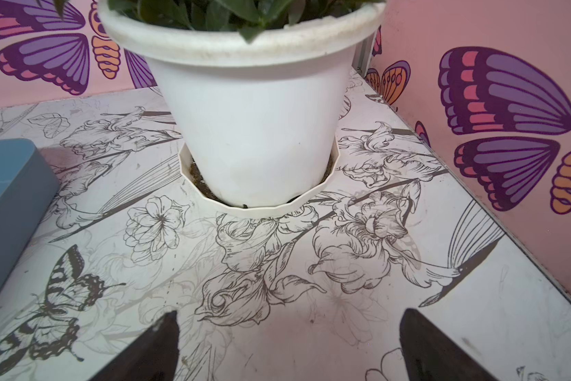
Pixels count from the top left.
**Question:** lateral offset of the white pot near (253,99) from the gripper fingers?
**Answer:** Just about 0.021 m left.

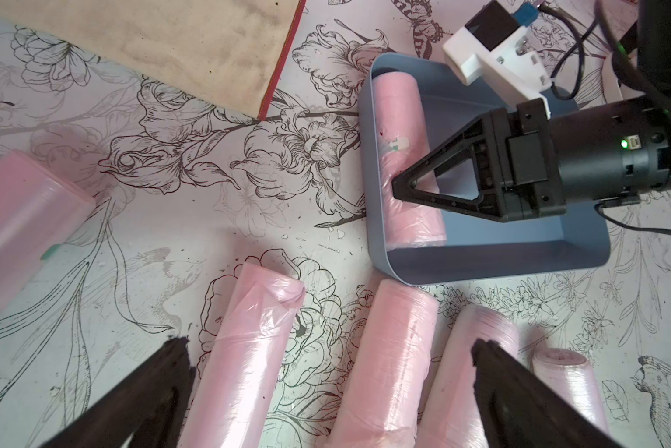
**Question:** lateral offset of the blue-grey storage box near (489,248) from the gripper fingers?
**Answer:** Just about 0.157 m right.

